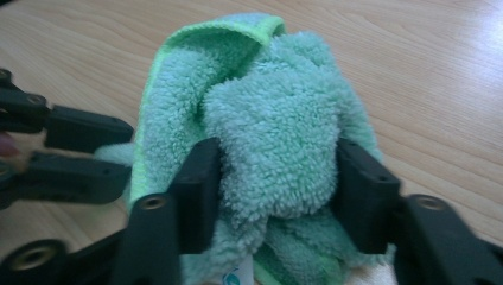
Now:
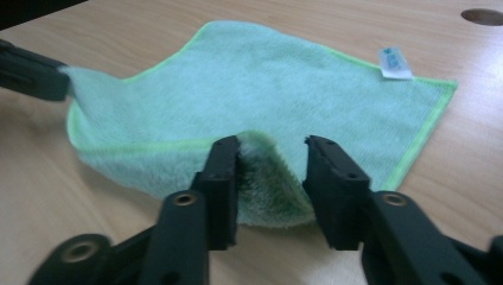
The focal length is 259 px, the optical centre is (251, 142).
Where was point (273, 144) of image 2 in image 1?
moved
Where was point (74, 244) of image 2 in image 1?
on the gripper
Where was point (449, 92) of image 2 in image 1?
out of view
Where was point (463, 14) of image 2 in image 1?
out of view
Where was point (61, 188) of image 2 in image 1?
hidden
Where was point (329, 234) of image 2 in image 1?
on the gripper
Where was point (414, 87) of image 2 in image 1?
out of view
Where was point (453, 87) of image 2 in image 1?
out of view
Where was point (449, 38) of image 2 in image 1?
out of view
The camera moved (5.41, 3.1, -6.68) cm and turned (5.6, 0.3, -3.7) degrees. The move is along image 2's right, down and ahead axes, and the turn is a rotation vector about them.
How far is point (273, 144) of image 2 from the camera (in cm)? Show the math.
Same point in image 1: it moved, so can't triangulate
Depth ~ 9.3 cm
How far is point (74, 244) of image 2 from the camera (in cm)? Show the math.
Same point in image 1: it moves with the camera, so can't triangulate
Depth ~ 5.7 cm
